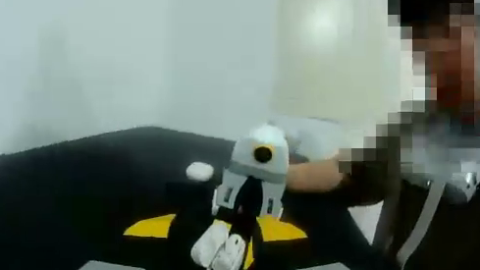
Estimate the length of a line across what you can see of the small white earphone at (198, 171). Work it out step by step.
Real size ≈ 5.4 cm
Edge pixels: (186, 171), (213, 171)
Size in the image = 213 - 186 = 27 px
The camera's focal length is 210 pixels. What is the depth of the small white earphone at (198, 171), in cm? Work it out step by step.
Depth = focal length · real size / size in the image = 210 · 5.4 / 27 = 42.0 cm
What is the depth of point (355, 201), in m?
0.335
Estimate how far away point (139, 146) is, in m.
0.544
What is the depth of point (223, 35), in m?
0.816
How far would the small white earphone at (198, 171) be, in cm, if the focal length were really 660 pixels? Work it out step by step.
Depth = focal length · real size / size in the image = 660 · 5.4 / 27 = 132.0 cm
